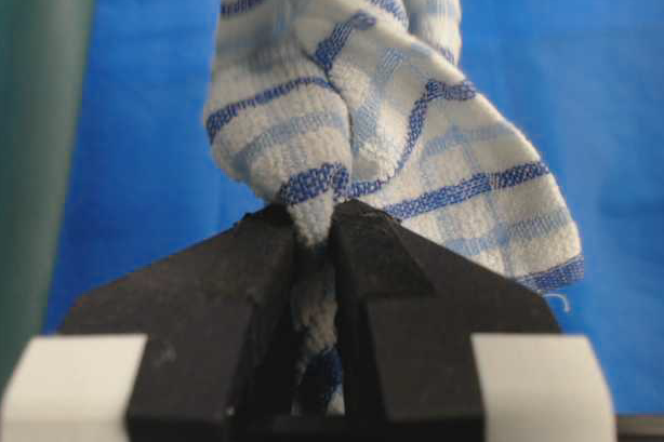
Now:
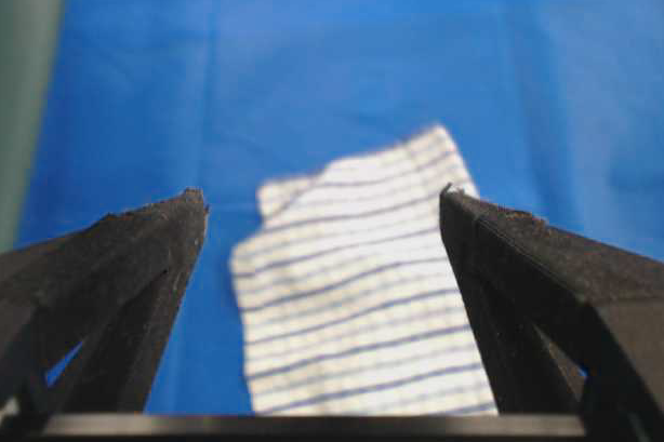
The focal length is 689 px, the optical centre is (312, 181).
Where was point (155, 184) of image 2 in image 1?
[178, 212]
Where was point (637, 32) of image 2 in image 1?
[622, 64]
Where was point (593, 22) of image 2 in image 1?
[581, 54]
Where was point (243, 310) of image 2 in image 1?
hidden
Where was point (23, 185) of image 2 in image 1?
[55, 214]
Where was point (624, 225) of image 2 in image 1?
[612, 245]
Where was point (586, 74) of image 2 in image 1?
[575, 103]
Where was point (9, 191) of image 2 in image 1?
[43, 221]
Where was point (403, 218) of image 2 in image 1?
hidden
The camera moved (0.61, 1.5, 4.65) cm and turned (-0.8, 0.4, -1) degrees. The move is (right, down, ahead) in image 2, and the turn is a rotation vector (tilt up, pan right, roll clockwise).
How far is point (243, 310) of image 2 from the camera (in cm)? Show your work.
Same point in image 1: hidden, so can't triangulate
Estimated depth ≈ 50.9 cm
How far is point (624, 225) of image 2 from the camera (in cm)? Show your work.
Same point in image 1: (612, 245)
Lens distortion: small
With the camera's turn undone = (612, 245) rotated by (0.8, -0.4, 1) degrees = (605, 240)
Disparity in x = 605 − 624 = -19 px
Pixels from centre = 605 − 312 = 293 px
Depth = (focal length × move right − pixels from centre × move ahead) / disparity = (689 × 0.61 − 293 × 4.65) / (-19) = (420.29 − 1362.45) / (-19) = -942.16 / (-19) = 49.6 cm
